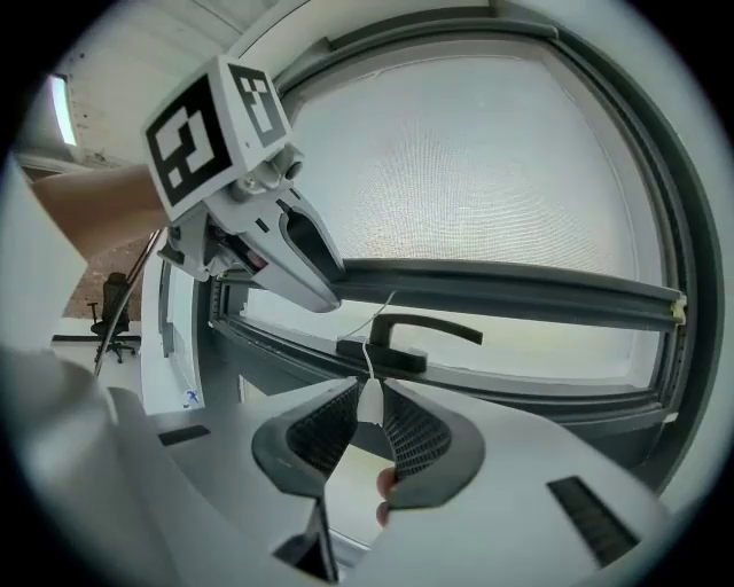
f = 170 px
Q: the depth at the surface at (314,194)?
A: 31.0 cm
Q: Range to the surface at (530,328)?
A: 15.8 cm
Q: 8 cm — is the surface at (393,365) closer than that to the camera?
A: Nope
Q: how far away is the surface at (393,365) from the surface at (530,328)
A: 16.7 cm
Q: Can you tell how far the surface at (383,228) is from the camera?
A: 24.4 cm
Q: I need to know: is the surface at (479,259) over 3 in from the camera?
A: Yep
